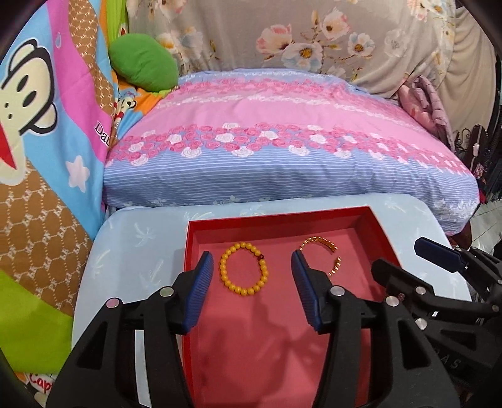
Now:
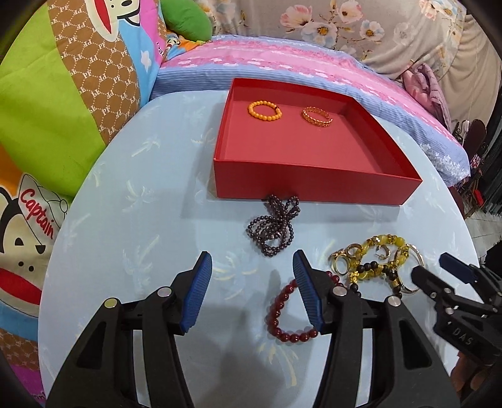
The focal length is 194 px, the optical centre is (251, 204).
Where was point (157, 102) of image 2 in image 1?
[107, 239]
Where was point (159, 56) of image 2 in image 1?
[102, 146]
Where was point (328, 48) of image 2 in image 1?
[314, 72]
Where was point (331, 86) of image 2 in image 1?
[335, 167]
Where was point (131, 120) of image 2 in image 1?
[85, 276]
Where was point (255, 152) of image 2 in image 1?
[235, 367]
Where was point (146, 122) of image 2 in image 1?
[100, 289]
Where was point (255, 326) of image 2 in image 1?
out of view
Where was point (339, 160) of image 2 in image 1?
hidden
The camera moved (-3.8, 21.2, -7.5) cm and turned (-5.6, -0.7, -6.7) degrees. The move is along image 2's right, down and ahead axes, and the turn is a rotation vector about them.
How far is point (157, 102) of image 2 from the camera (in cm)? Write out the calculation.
In image 1: (107, 239)
Lens distortion: too large to triangulate
Depth by eye ~ 32.1 cm
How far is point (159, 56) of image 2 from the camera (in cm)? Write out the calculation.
In image 1: (102, 146)
Lens distortion: too large to triangulate
Depth by eye ~ 35.5 cm
